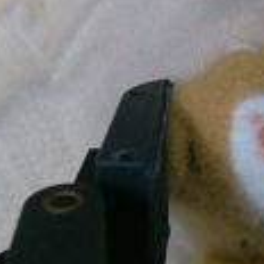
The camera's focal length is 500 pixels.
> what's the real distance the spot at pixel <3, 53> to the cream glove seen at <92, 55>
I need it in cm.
around 10.4 cm
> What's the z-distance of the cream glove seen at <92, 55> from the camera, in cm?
around 10.8 cm
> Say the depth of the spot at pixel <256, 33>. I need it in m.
around 0.090 m
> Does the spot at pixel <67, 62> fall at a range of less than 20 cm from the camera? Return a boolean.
true
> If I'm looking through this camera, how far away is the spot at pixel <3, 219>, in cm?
around 10.8 cm
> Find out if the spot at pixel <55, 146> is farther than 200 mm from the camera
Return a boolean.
false
